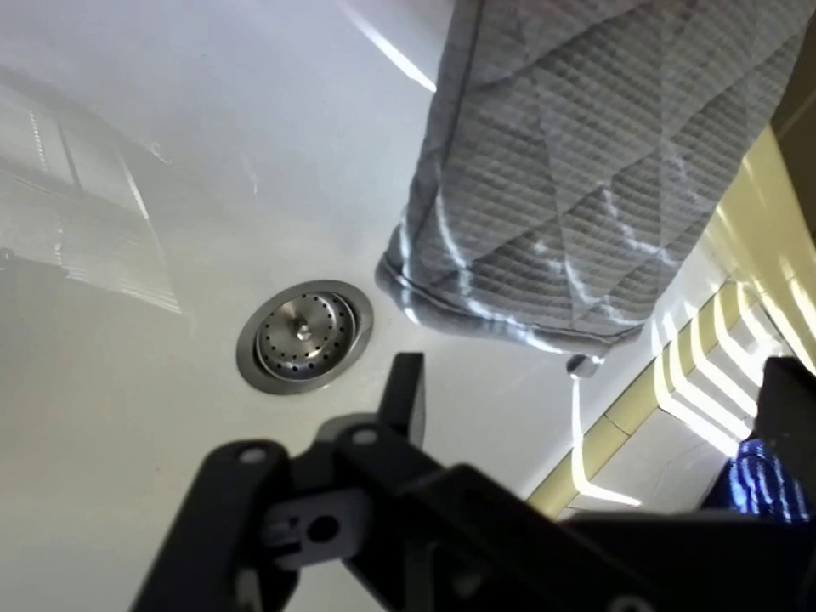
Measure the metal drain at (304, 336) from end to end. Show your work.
Actual size ≈ 11.0 cm
Edges: (247, 380), (362, 293)
Size in the image = √((362 - 247)² + (380 - 293)²) = 144 px
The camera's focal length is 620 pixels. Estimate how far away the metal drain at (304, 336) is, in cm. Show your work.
Distance = focal length × actual size / size in the image = 620 × 11.0 / 144 = 47.4 cm
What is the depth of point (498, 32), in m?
0.165
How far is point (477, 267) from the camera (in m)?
0.197
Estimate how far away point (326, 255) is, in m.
0.453
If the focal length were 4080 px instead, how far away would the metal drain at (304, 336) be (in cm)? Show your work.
Distance = focal length × actual size / size in the image = 4080 × 11.0 / 144 = 311.7 cm
